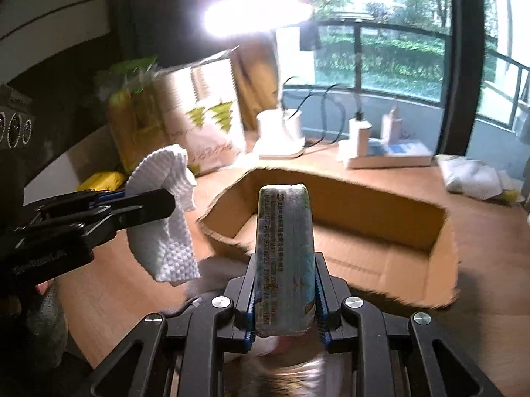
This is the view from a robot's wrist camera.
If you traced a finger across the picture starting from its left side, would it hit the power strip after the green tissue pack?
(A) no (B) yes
B
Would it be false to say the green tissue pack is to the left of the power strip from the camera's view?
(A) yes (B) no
B
